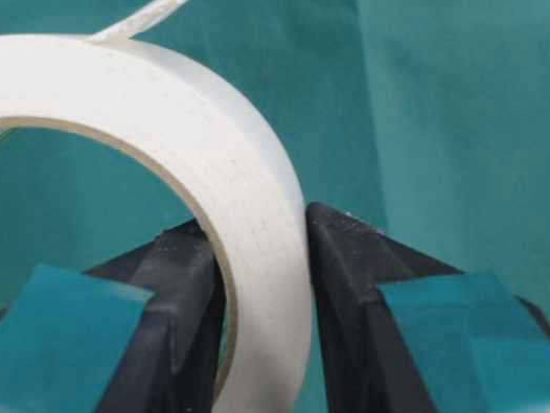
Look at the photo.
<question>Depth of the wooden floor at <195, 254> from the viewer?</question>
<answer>The camera can't see the wooden floor from here.</answer>
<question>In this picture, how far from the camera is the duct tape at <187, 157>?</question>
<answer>Approx. 11.9 cm</answer>
